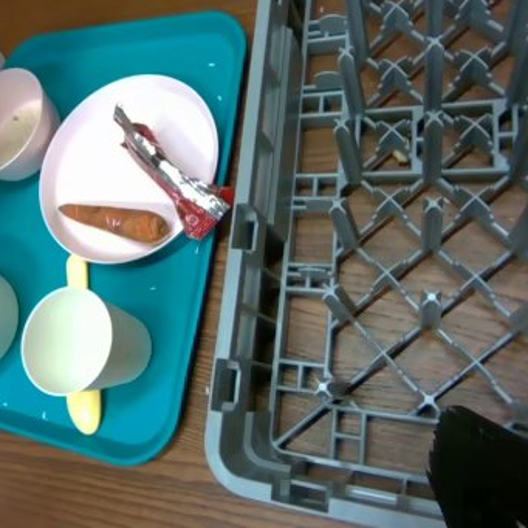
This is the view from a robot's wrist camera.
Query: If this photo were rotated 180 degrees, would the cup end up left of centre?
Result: no
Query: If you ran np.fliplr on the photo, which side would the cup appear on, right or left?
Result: right
